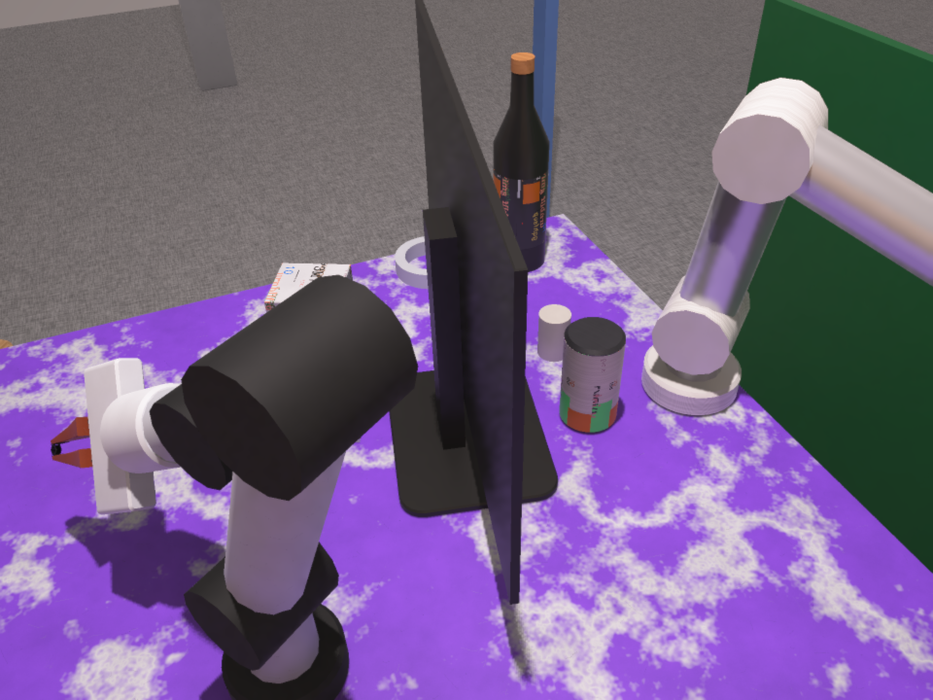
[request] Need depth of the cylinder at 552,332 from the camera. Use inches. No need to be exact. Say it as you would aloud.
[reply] Thirty-eight inches.
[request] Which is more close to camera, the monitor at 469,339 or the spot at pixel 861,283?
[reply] The monitor at 469,339.
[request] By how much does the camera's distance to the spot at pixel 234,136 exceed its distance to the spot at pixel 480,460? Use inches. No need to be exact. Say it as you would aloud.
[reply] Ninety-eight inches.
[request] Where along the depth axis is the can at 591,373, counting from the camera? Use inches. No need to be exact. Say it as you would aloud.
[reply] Thirty-three inches.
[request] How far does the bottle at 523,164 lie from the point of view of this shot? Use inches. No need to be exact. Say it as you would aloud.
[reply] Forty-one inches.
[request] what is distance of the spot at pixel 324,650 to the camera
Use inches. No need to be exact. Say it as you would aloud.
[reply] Twenty-six inches.
